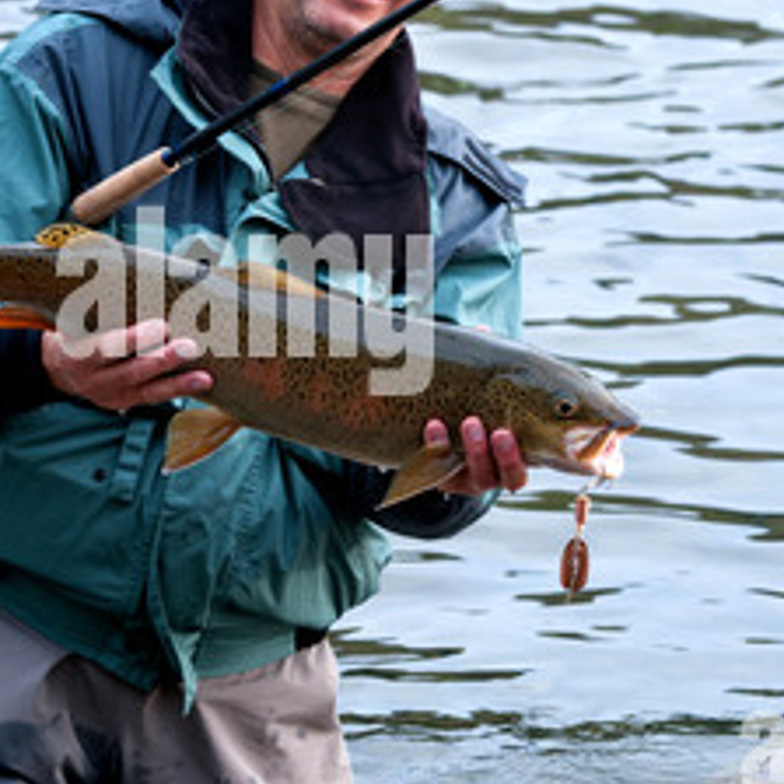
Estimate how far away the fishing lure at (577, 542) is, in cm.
440.6
